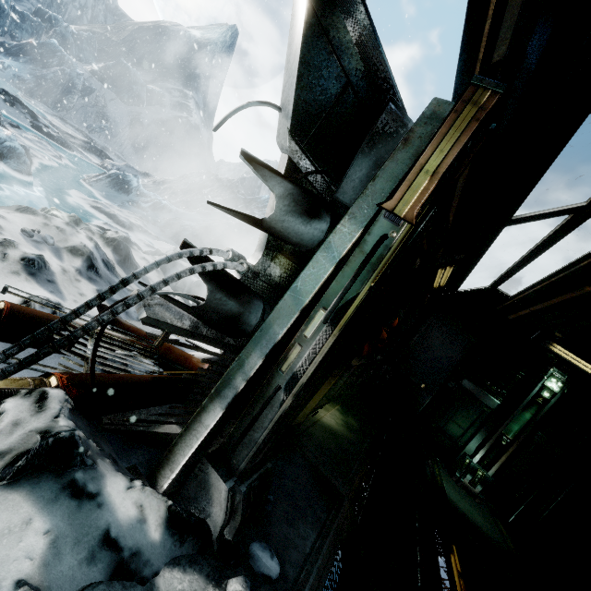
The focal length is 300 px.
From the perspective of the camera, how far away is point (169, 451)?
1.75 metres

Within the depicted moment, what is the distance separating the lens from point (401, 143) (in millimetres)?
1580

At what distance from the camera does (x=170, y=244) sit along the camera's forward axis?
12.7 metres

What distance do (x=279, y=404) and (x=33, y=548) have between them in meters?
1.10

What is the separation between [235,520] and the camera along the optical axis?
1678 mm

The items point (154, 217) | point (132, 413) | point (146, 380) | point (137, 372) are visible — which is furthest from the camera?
point (154, 217)

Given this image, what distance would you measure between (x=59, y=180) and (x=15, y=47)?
1254 inches

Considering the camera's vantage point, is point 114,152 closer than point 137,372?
No

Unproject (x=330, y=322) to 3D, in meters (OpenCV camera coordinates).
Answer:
(0.17, 0.14, 1.48)

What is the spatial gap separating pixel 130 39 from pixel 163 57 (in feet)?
17.0

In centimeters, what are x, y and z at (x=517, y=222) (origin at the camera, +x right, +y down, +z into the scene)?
(218, -72, 291)

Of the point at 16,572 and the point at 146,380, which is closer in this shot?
the point at 16,572

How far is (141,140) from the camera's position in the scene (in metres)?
38.0

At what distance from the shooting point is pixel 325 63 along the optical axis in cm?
155

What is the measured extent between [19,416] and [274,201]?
1.68 metres

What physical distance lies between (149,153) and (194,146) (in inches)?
299

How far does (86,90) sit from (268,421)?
47.6m

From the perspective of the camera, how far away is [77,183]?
1273cm

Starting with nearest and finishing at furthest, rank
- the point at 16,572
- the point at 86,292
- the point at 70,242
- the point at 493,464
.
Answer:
the point at 16,572, the point at 86,292, the point at 70,242, the point at 493,464

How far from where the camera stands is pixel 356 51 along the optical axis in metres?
1.61

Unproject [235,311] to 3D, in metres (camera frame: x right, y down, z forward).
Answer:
(-0.38, 0.10, 1.85)

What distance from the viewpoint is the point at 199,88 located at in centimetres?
5300

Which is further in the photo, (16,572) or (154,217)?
(154,217)
